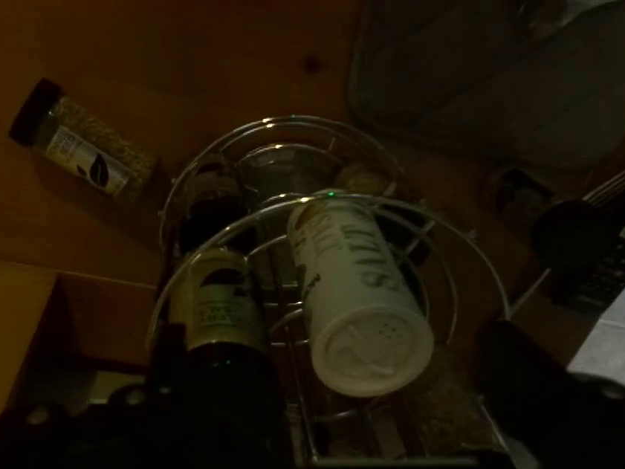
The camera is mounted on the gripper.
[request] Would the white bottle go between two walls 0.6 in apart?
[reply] No
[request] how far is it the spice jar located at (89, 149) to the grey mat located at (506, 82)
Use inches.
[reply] 11.0 in
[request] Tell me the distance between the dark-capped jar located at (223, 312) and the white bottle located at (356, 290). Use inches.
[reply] 2.1 in
